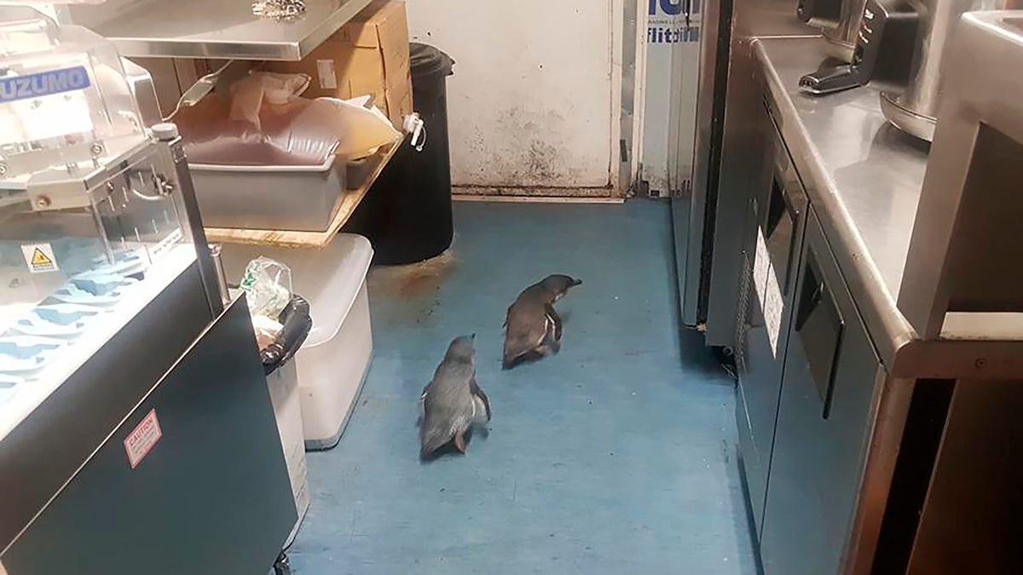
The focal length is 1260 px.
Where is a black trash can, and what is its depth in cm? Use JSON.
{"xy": [414, 176], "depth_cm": 356.6}
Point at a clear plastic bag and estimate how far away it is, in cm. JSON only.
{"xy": [280, 125], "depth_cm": 271.7}
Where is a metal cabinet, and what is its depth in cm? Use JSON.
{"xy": [766, 306], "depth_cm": 243.3}
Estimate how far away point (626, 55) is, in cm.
389.0
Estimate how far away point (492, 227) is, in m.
3.921
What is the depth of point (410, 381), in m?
3.164
